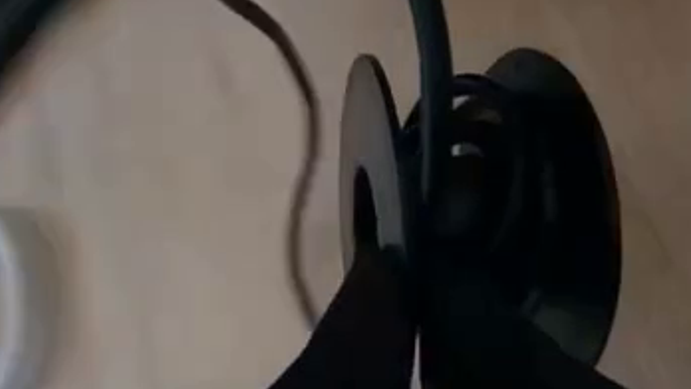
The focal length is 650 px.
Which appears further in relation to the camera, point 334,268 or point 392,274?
point 334,268

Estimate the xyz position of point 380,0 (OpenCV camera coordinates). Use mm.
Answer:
(13, -70, 230)

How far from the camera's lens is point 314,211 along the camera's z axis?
0.245 metres

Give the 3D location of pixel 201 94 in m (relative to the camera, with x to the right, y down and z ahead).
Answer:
(-0.065, -0.045, 0.290)

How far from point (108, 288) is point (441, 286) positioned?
0.275 metres

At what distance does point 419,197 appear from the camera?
10.8cm

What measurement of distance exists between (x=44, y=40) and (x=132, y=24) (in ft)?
0.294

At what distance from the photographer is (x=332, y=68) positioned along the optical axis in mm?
243

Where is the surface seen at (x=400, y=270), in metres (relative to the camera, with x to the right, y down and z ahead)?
(0.008, 0.011, 0.096)

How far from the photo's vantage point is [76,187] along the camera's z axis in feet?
1.155

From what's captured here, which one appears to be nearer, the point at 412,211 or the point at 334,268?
the point at 412,211

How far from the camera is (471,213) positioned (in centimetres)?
12.7

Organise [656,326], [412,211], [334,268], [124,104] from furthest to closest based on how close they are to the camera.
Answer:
[124,104] > [334,268] > [656,326] > [412,211]

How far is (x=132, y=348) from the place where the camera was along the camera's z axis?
1.025ft

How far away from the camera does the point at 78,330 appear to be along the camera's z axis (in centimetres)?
34.2

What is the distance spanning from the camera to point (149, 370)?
11.92 inches

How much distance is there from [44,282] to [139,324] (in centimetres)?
8.5

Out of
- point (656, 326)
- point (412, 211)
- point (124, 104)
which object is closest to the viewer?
point (412, 211)

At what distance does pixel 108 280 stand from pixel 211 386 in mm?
90

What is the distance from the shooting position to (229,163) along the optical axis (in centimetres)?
27.6

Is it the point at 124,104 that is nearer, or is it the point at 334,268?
the point at 334,268

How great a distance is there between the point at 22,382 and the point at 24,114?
15.8cm
